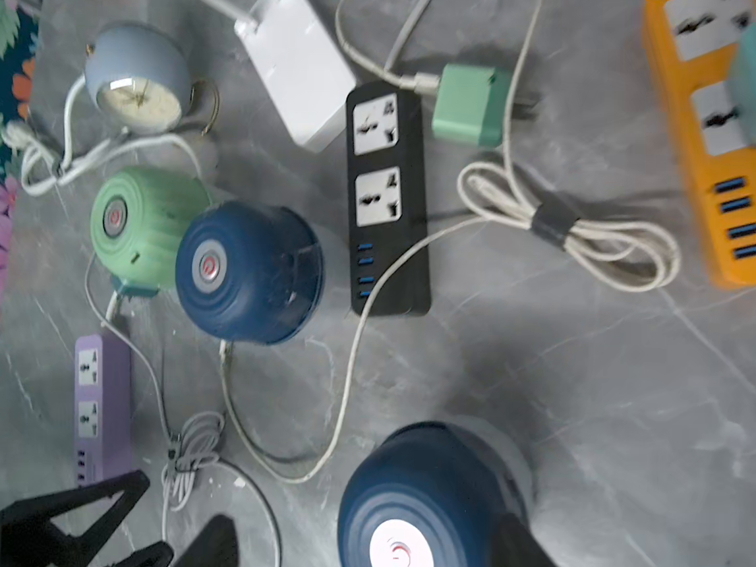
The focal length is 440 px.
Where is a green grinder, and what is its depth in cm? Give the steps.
Position in the image: (147, 207)
Endpoints: (119, 279), (165, 171)
Span in the image = √((165 - 119)² + (279 - 171)²) = 117 px
Real span ≈ 8.1 cm
Distance = focal length · real span / span in the image = 440 · 8.1 / 117 = 30.5 cm
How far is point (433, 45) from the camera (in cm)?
33.4
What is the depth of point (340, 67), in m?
0.347
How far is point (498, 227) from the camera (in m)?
0.300
